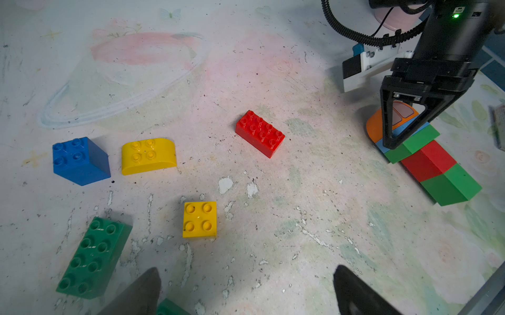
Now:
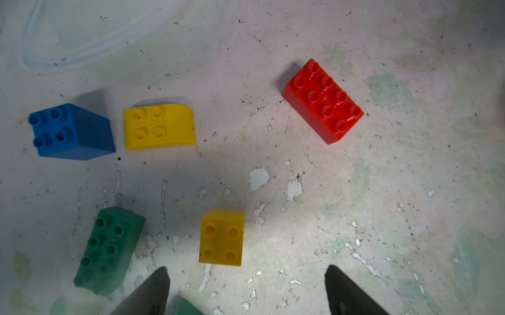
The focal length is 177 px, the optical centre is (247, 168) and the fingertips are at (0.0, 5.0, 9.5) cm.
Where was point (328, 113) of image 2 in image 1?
[263, 135]
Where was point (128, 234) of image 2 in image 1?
[119, 233]
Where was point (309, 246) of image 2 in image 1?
[270, 229]
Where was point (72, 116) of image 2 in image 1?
[87, 145]
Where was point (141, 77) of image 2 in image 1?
[136, 127]
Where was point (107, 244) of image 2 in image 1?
[98, 243]
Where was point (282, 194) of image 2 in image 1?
[244, 193]
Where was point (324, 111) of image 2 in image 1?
[261, 135]
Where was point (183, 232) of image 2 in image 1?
[166, 233]
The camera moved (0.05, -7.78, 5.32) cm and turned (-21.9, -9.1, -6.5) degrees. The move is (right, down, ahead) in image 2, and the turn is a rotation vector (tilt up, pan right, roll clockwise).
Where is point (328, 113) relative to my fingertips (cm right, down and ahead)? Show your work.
Same point in image 1: (263, 135)
Lens distortion: small
Without the rotation = (263, 135) rotated by (21.9, 9.1, 6.5) degrees = (306, 57)
Shift in y = 57 - 113 = -56 px
Pixels from centre = 57 - 168 = -111 px
Depth = (focal length * move down - pixels from centre * move ahead) / shift = (177 * (-7.78) - (-111) * 5.32) / (-56) = (-1377.06 - (-590.52)) / (-56) = -786.54 / (-56) = 14.0 cm
Right of the camera ≈ 6.5 cm
Down from the camera ≈ -4.1 cm
From the fingertips = (right, down, depth) - fingertips = (6.5, -4.1, 14.0) - (0.0, 5.0, 9.5) = (6.5, -9.1, 4.5) cm
Between the fingers? no
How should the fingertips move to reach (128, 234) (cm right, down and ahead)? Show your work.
Same point in image 1: (119, 233)
Lens distortion: small
Without the rotation = (119, 233) rotated by (21.9, 9.1, 6.5) degrees = (160, 149)
Shift in y = 149 - 234 = -85 px
Pixels from centre = 149 - 168 = -19 px
Depth = (focal length * move down - pixels from centre * move ahead) / shift = (177 * (-7.78) - (-19) * 5.32) / (-85) = (-1377.06 - (-101.08)) / (-85) = -1275.98 / (-85) = 15.0 cm
Right of the camera ≈ -10.0 cm
Down from the camera ≈ 5.2 cm
From the fingertips = (right, down, depth) - fingertips = (-10.0, 5.2, 15.0) - (0.0, 5.0, 9.5) = (-10.0, 0.2, 5.5) cm
Between the fingers? no
